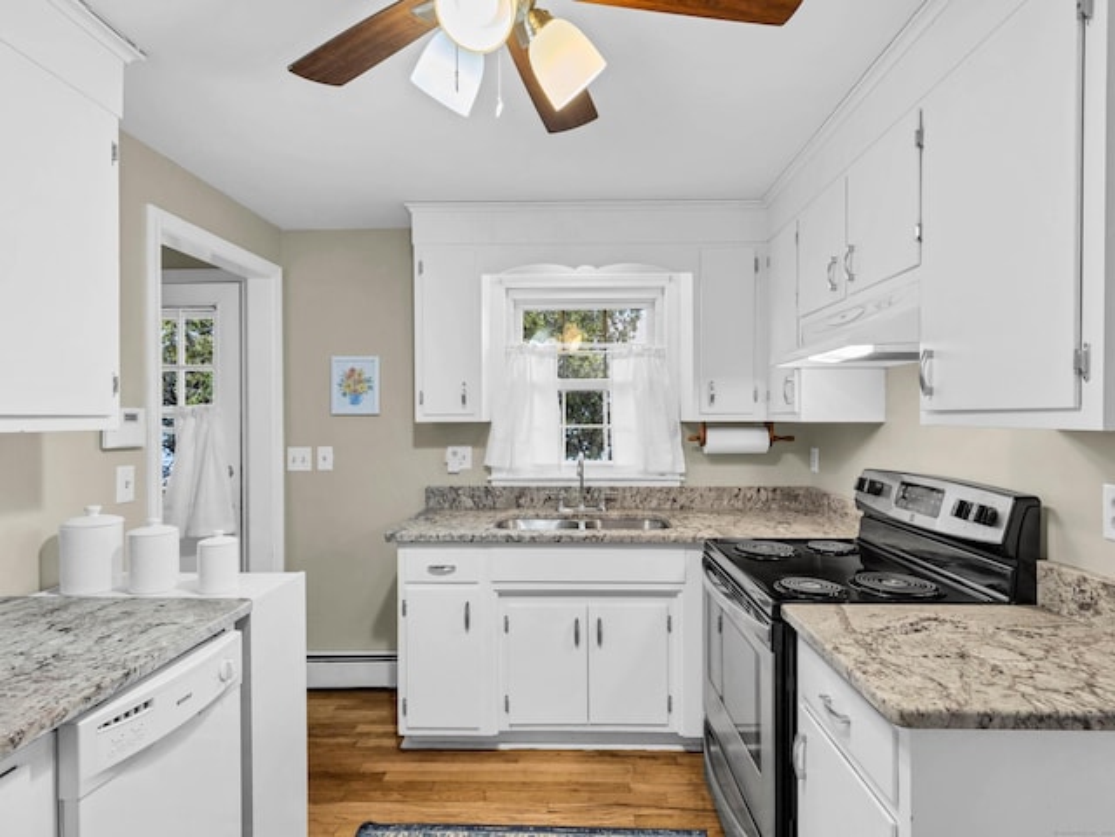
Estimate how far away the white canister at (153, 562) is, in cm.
175.3
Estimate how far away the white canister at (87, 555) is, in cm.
175.1
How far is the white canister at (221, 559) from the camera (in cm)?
176.2
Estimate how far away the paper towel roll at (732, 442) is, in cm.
319.7
